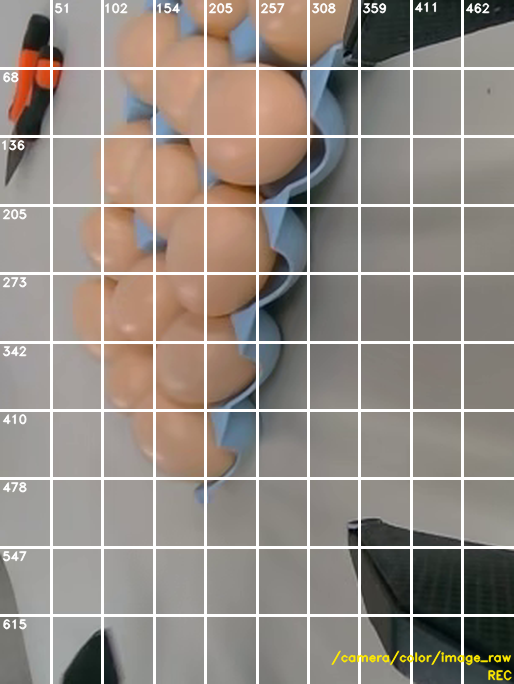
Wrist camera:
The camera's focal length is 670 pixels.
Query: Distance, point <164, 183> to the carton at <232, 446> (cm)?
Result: That's roughly 11.5 cm.
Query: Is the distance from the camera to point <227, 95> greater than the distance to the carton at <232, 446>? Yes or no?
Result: no
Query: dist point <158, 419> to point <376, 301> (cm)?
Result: Approximately 11.9 cm.
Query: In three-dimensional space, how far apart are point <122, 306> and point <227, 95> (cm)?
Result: Estimated: 12.4 cm.
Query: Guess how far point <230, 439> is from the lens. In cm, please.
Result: 29.0 cm.
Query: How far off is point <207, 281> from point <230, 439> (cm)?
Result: That's roughly 7.4 cm.
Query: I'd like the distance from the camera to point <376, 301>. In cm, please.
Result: About 24.0 cm from the camera.
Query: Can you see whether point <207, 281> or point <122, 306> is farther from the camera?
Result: Point <122, 306> is further.
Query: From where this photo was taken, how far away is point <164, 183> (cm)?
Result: The camera is 28.1 cm from point <164, 183>.
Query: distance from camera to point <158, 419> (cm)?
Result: 30.5 cm, roughly.
